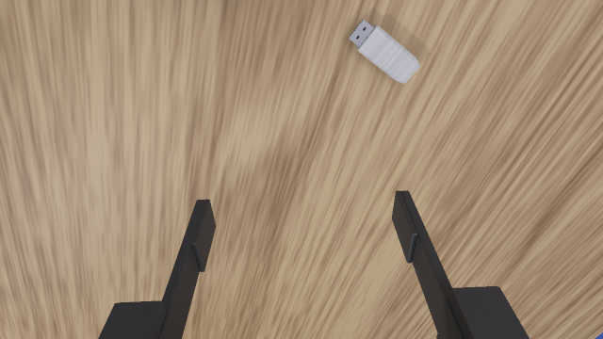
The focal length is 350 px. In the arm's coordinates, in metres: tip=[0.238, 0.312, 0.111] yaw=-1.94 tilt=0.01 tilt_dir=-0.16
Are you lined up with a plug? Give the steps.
Plug: at (384, 51)
Going straight down, the gripper lands at: (299, 100)
Gap right in the image ≈ 0.055 m
Gap up in the image ≈ 0.034 m
Image right, in the arm's axes = (cos(yaw), sin(yaw)) = (cos(-1.94), sin(-1.94)) = (-0.361, -0.933)
Image up, in the arm's axes = (-sin(yaw), cos(yaw)) = (0.933, -0.361)
Move = gap right · image right + gap up · image up = 0.055 · (-0.361, -0.933) + 0.034 · (0.933, -0.361) = (0.012, -0.064) m
New position = tip + move = (0.238, 0.312) + (0.012, -0.064) = (0.250, 0.248) m
Distance to move = √(0.012² + (-0.064)²) = 0.065 m
Lined up (within 0.02 m)? 0.065 ≥ 0.02, so no
